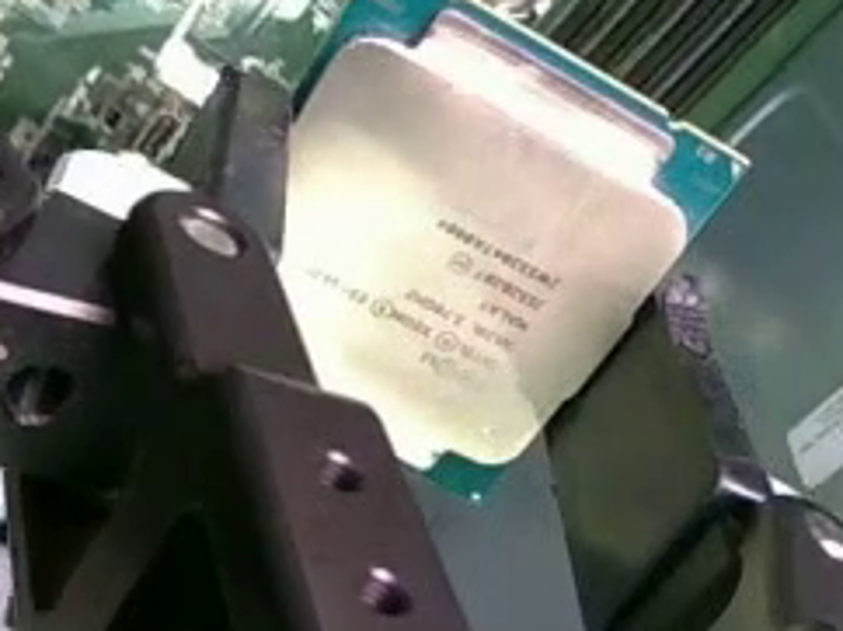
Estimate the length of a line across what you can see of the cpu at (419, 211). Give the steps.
True size ≈ 4.2 cm
Edge pixels: (290, 130), (618, 336)
Apparent size = √((618 - 290)² + (336 - 130)²) = 387 px
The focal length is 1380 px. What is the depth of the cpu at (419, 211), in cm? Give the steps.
Distance = focal length × true size / apparent size = 1380 × 4.2 / 387 = 15.0 cm
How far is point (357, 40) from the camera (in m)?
0.14
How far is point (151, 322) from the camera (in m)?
0.10
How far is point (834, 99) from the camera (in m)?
0.29
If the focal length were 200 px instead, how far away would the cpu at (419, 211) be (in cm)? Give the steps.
Distance = focal length × true size / apparent size = 200 × 4.2 / 387 = 2.2 cm
